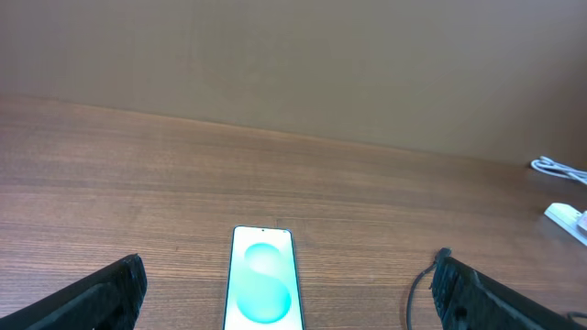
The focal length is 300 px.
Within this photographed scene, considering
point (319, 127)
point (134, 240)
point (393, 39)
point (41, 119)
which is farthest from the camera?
point (319, 127)

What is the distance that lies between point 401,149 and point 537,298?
39.2 cm

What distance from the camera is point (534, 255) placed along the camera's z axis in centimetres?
43.8

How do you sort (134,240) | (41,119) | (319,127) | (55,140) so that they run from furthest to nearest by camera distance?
1. (319,127)
2. (41,119)
3. (55,140)
4. (134,240)

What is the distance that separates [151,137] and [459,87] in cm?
63.0

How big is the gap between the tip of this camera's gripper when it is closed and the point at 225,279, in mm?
222

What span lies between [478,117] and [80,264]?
2.575 feet

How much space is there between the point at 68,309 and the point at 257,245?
10.79 inches

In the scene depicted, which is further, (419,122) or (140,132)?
(419,122)

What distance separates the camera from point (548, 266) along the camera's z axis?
1.386 feet

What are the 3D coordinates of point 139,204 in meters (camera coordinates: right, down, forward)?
(-0.186, 0.047, 0.356)

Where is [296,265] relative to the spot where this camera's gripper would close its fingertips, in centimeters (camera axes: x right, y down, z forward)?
(0.4, 7.6, 23.2)

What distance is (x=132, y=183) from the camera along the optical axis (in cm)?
38.7

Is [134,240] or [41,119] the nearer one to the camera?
[134,240]

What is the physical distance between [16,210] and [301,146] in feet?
1.40

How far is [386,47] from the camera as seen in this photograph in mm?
577

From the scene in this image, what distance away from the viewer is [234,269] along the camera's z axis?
0.971 ft

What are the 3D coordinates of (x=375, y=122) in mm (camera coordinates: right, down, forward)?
(181, -97, 660)

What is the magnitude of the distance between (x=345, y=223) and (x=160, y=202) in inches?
9.57

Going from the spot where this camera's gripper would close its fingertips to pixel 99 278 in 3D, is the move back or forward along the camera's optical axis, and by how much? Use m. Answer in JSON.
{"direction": "back", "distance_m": 0.021}

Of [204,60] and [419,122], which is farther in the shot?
[419,122]

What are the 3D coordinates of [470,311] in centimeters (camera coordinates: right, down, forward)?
(4.6, 3.8, 7.7)

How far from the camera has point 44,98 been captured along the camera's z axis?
0.54 m

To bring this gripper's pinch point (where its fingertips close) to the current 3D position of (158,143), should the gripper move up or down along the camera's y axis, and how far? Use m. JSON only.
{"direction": "up", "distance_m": 0.071}

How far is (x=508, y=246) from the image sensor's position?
0.45 m

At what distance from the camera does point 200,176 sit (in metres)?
0.43

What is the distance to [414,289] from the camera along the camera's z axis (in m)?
0.33
